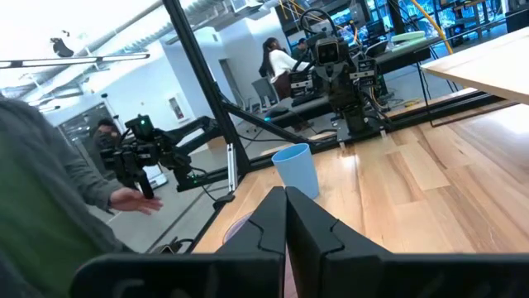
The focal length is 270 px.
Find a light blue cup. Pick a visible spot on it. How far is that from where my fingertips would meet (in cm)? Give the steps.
Where the fingertips would meet: at (288, 196), depth ≈ 10.9 cm
Light blue cup: at (293, 161), depth ≈ 50.3 cm
Forward = object depth - fingertip depth = 50.3 - 10.9 = 39.4 cm
Right of the fingertips ≈ 4.6 cm
Down from the fingertips ≈ 0.1 cm
Total distance = √(forward² + right² + down²) = √(39.4² + 4.6² + 0.1²) = 39.7 cm
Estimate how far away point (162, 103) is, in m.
5.167
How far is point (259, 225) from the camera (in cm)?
7.1
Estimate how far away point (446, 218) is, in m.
0.353
